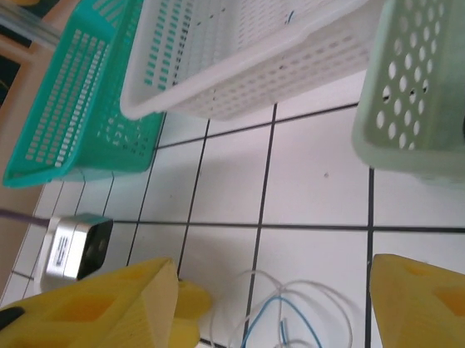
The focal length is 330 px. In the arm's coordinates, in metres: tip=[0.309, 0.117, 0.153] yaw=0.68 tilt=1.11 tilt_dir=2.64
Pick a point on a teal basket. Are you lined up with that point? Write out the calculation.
Teal basket: at (81, 139)
Where the gripper would land if lowered vertically: (421, 304)
Error right in the image ~ -0.270 m
Error up in the image ~ 0.166 m
Image right, in the arm's axes = (cos(yaw), sin(yaw)) = (cos(0.68), sin(0.68)) = (0.778, 0.629)
Image up, in the arm's axes = (-sin(yaw), cos(yaw)) = (-0.629, 0.778)
Move = error right * image right + error up * image up = -0.270 * (0.778, 0.629) + 0.166 * (-0.629, 0.778) = (-0.314, -0.041) m
New position = tip + move = (0.309, 0.117) + (-0.314, -0.041) = (-0.005, 0.076) m
Length of the move = sqrt((-0.314)**2 + (-0.041)**2) = 0.317 m
Lined up (within 0.02 m)? 0.317 >= 0.02, so no
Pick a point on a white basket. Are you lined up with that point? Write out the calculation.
White basket: at (255, 56)
Where the gripper would land if lowered vertically: (421, 304)
Error right in the image ~ -0.036 m
Error up in the image ~ 0.134 m
Image right, in the arm's axes = (cos(yaw), sin(yaw)) = (cos(0.68), sin(0.68)) = (0.778, 0.629)
Image up, in the arm's axes = (-sin(yaw), cos(yaw)) = (-0.629, 0.778)
Move = error right * image right + error up * image up = -0.036 * (0.778, 0.629) + 0.134 * (-0.629, 0.778) = (-0.112, 0.082) m
New position = tip + move = (0.309, 0.117) + (-0.112, 0.082) = (0.197, 0.199) m
Length of the move = sqrt((-0.112)**2 + 0.082**2) = 0.139 m
Lined up (within 0.02 m)? 0.139 >= 0.02, so no
